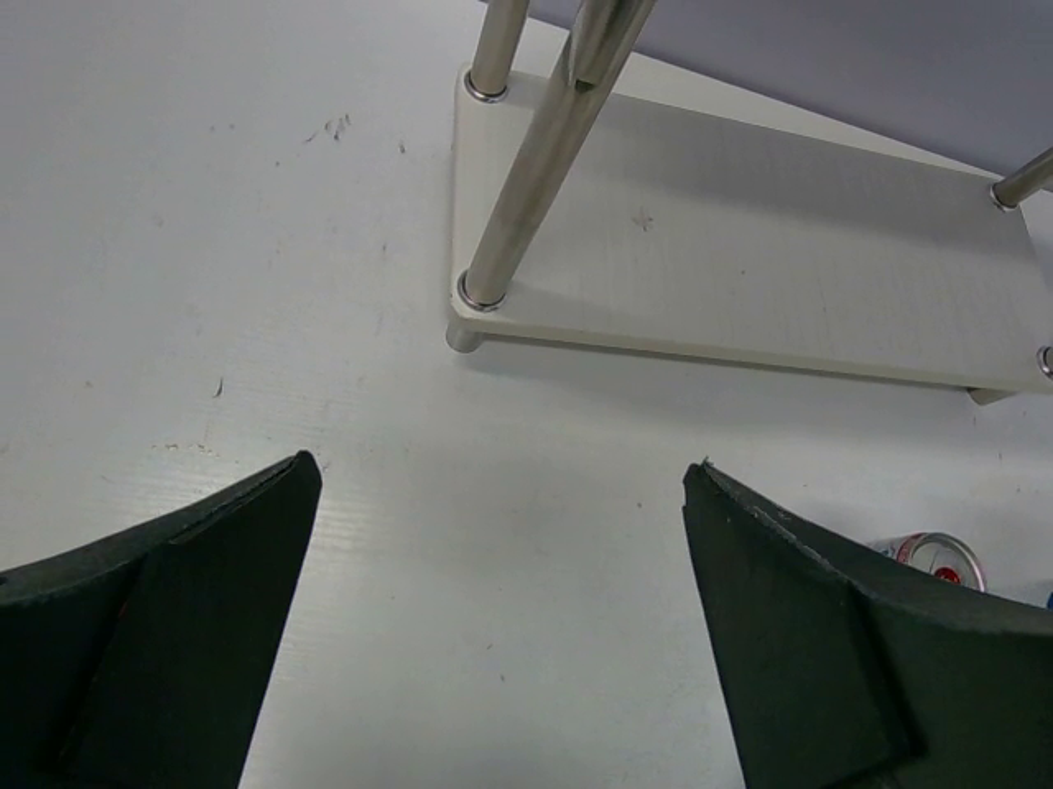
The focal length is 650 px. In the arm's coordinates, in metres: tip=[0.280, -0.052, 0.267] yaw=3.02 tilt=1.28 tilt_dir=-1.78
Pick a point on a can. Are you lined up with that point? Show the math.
Can: at (938, 554)
Where the gripper would land if it went straight down: (388, 584)
Offset right in the image ~ 0.265 m
Offset up in the image ~ 0.013 m
Image right, in the arm's axes = (cos(yaw), sin(yaw)) = (cos(3.02), sin(3.02)) = (-0.993, 0.121)
Image up, in the arm's axes = (-sin(yaw), cos(yaw)) = (-0.121, -0.993)
Move = offset right * image right + offset up * image up = 0.265 * (-0.993, 0.121) + 0.013 * (-0.121, -0.993) = (-0.265, 0.019) m
Target = tip + move = (0.280, -0.052) + (-0.265, 0.019) = (0.015, -0.033) m
Distance to move = sqrt((-0.265)**2 + 0.019**2) = 0.266 m
Lined up (within 0.02 m)? 0.266 >= 0.02, so no
